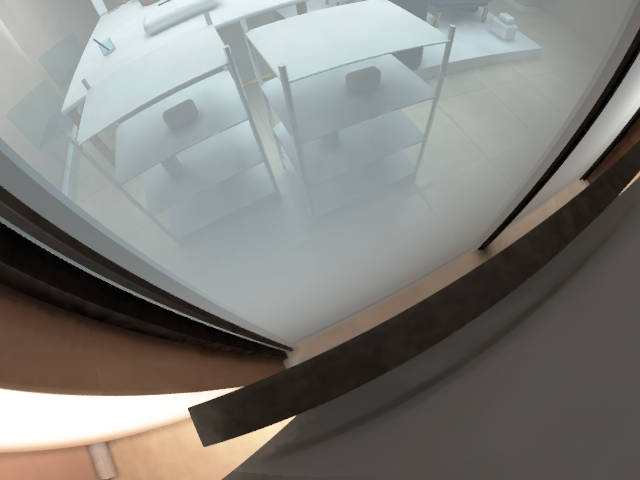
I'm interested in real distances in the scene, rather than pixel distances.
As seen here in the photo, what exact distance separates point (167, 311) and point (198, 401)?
30.5 centimetres

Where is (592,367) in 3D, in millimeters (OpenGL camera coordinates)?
(183, -86, -130)

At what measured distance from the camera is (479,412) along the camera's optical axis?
0.664 feet

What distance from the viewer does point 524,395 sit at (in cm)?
17.4

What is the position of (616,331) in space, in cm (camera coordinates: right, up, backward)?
(22.5, -6.9, -14.1)

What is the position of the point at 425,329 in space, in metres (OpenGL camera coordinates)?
(0.158, -0.134, -0.420)

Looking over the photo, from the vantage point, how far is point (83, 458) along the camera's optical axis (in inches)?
38.67

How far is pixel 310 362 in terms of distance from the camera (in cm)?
41.5

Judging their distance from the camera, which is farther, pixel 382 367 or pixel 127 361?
pixel 382 367

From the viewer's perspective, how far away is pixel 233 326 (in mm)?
595

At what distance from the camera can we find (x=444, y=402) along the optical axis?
0.29 meters

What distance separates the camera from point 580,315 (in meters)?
0.24

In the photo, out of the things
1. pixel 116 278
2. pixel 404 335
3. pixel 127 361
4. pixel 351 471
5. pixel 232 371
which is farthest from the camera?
pixel 232 371

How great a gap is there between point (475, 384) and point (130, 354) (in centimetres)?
41.6

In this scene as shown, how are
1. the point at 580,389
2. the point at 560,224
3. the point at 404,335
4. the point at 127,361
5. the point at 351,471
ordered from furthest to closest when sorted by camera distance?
the point at 560,224 → the point at 404,335 → the point at 127,361 → the point at 351,471 → the point at 580,389

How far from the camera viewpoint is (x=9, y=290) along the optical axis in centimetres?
15.6

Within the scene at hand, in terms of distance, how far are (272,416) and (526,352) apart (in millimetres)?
350

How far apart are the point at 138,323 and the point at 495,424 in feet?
1.29

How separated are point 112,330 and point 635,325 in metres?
0.51

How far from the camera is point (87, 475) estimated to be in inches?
36.42

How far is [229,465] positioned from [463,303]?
1387 millimetres

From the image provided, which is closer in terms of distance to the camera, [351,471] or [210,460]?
[351,471]

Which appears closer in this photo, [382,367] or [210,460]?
[382,367]
